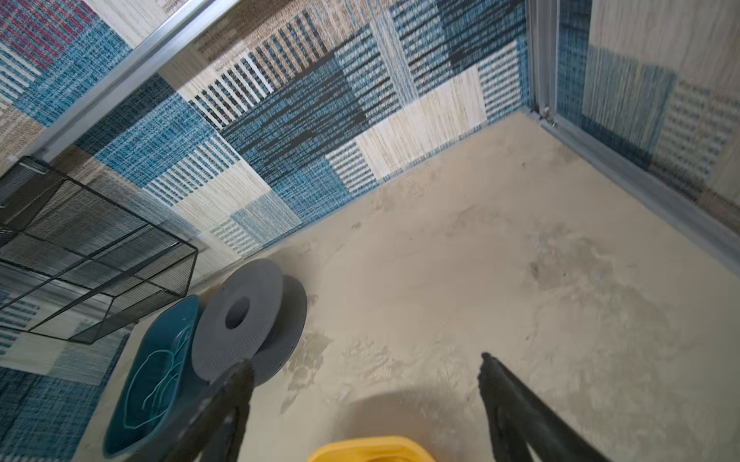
Down or up — which way should the gripper shift in the frame to retreat from the yellow bin at <386, 448>?
[A] down [B] up
B

jaws left of the dark grey perforated spool at <243, 300>?
[A] No [B] Yes
A

Which horizontal direction does the dark grey perforated spool at <243, 300> take toward the yellow bin at <386, 448> in this image, right or left?
[A] left [B] right
B

To reach the dark grey perforated spool at <243, 300> in this image, which way should the yellow bin at <386, 448> go vertically?
[A] up [B] down
A

The yellow bin at <386, 448> is fixed. To meet it, should the dark grey perforated spool at <243, 300> go farther from the camera or closer to the camera? Select one of those two.
[A] closer [B] farther
A

